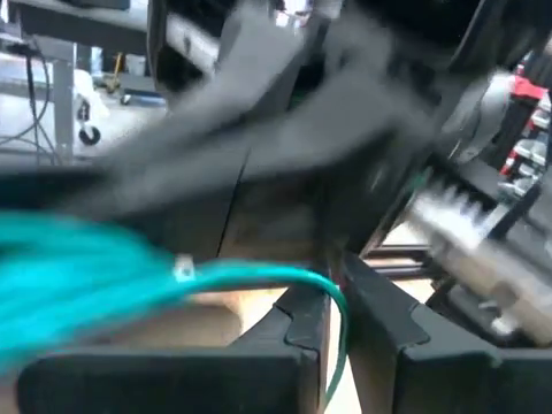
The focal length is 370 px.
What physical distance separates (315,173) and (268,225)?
1.7cm

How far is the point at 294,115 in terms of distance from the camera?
88 mm

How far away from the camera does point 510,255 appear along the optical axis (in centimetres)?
8.8

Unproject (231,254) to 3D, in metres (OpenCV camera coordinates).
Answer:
(-0.010, 0.011, 0.090)

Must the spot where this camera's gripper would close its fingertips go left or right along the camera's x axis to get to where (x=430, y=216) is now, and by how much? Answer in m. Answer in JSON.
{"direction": "right", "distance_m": 0.025}

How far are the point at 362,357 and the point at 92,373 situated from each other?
59mm

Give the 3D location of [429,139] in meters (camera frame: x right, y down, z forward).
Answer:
(0.034, -0.015, 0.081)

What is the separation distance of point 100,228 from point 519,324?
3.73 inches

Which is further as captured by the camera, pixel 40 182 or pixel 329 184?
pixel 329 184

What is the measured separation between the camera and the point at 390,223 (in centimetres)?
10.2

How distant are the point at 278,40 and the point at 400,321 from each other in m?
0.075

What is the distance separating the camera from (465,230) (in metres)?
0.094

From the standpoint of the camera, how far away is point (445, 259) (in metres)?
0.096

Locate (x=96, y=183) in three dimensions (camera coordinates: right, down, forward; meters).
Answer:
(-0.032, -0.004, 0.069)

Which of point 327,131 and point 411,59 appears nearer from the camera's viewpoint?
point 327,131

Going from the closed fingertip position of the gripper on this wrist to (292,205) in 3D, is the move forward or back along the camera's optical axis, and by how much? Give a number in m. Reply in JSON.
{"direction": "back", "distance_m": 0.020}

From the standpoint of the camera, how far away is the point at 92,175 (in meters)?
0.069

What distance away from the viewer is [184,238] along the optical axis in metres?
0.079

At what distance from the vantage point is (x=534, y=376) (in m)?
0.033

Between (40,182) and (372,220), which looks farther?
(372,220)

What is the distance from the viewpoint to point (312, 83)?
10.9cm

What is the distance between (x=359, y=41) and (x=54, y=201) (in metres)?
0.087

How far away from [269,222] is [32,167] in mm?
48

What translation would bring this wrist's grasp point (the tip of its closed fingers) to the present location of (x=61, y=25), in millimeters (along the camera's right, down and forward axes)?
(-354, -306, 497)

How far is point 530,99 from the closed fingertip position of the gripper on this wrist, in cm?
49.1
